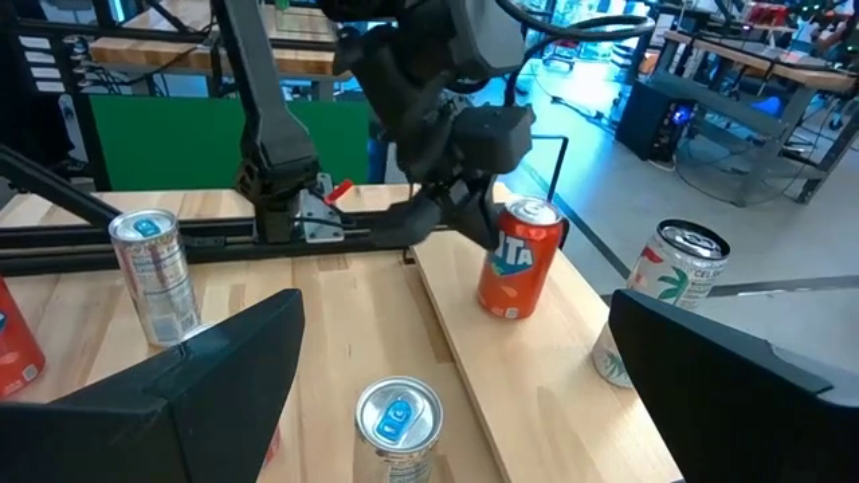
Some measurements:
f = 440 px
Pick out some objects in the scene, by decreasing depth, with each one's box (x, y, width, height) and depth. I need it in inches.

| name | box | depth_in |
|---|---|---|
| black computer tower | [615, 82, 80, 79] | 122.4 |
| wooden workbench | [664, 31, 191, 62] | 91.7 |
| green panel | [91, 95, 278, 96] | 52.2 |
| wooden board | [0, 186, 502, 297] | 19.9 |
| silver can | [109, 209, 91, 138] | 14.9 |
| wooden board | [415, 232, 264, 251] | 14.6 |
| silver can | [627, 220, 103, 90] | 12.8 |
| silver can | [354, 377, 89, 106] | 10.2 |

